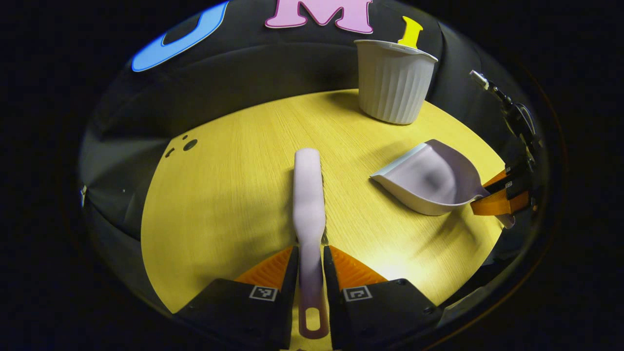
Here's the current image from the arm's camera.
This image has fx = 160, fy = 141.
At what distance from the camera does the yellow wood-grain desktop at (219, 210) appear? 8.2 in.
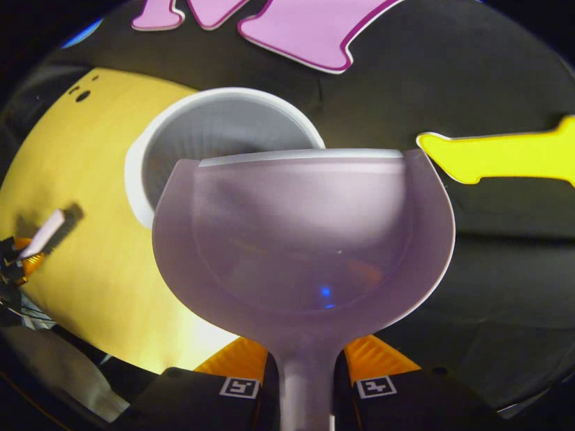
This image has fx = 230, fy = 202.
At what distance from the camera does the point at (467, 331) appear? 17.9 in.
